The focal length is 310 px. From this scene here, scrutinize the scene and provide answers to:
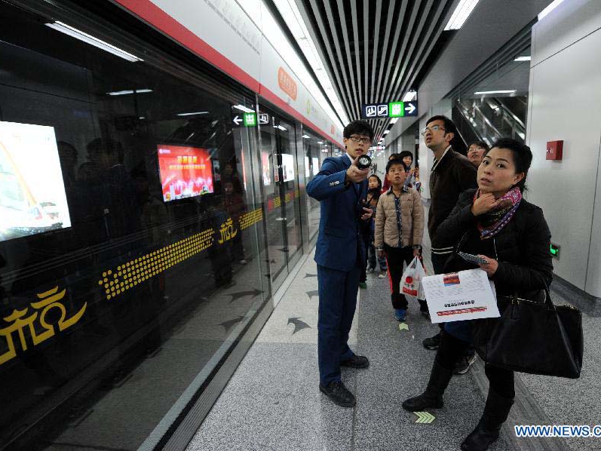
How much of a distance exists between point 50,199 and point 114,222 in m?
0.55

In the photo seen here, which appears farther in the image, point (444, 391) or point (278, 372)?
point (278, 372)

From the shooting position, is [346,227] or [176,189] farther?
[176,189]

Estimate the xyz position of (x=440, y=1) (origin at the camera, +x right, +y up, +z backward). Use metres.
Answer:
(2.20, 3.54, -4.94)

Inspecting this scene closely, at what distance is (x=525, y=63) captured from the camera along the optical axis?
5.97 metres

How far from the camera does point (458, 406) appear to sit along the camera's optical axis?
198 cm

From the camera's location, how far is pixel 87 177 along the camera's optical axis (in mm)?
1745

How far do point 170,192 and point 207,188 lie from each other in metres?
0.62

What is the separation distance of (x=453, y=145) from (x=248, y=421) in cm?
244

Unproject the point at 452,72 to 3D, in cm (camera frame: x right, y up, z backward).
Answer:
(357, 359, -736)

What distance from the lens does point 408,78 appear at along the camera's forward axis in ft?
31.2

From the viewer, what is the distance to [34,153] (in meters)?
1.38

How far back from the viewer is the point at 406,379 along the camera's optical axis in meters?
2.26

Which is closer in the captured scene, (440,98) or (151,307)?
(151,307)

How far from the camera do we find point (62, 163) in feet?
5.01

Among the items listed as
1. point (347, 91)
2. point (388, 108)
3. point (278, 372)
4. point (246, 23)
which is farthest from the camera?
point (347, 91)

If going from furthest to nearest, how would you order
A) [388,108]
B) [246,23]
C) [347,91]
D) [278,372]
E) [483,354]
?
[347,91]
[388,108]
[246,23]
[278,372]
[483,354]

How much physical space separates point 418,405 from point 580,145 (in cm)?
320

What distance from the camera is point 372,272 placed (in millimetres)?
4602

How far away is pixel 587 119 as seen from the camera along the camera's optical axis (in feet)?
10.4

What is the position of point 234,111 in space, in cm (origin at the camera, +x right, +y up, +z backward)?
(-70, 121, -329)

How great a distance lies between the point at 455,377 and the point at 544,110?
348cm

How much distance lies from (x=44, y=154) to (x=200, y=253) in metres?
1.44
